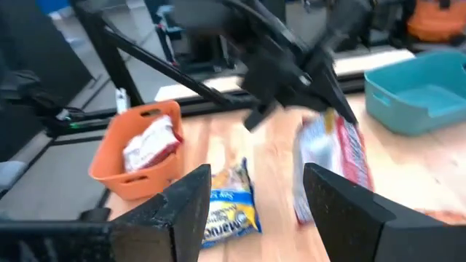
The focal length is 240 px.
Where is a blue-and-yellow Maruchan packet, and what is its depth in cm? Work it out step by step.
Pixel: (234, 217)
Opposite edges: (218, 173), (231, 236)
Span in pixels = √((231 - 218)² + (236 - 173)²) = 64 px
True span ≈ 9.3 cm
Distance from the camera = focal length × true span / span in pixels = 240 × 9.3 / 64 = 34.9 cm
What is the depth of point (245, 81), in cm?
22.8
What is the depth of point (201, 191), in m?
0.08
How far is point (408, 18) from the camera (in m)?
2.34
